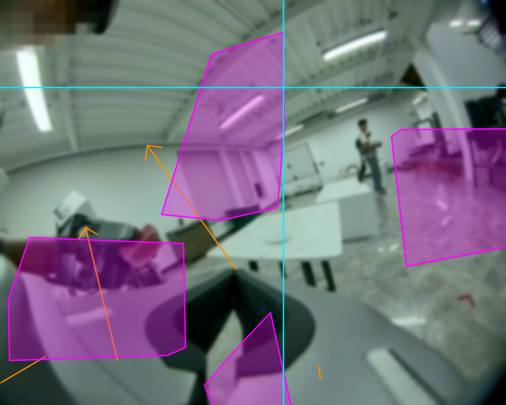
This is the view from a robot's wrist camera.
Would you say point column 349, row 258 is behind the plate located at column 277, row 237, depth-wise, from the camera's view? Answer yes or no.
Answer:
Yes.
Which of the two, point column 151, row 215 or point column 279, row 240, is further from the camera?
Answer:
point column 151, row 215
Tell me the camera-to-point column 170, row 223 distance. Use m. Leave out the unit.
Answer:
2.80
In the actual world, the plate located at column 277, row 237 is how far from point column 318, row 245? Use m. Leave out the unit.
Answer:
0.25
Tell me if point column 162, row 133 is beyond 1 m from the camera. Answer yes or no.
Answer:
Yes.
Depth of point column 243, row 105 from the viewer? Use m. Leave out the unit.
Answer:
2.49
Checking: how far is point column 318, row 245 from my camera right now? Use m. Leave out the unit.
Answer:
0.52
